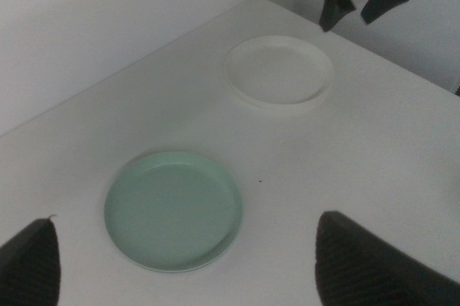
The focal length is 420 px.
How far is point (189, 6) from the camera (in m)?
0.80
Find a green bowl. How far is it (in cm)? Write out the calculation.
Pixel: (174, 201)
Edge pixels: (104, 212), (242, 212)
Size in the image = 242 - 104 = 138 px
Actual size ≈ 18.6 cm
Depth = focal length × actual size / size in the image = 420 × 18.6 / 138 = 56.6 cm
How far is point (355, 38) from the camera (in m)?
0.97
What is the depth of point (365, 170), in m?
0.60
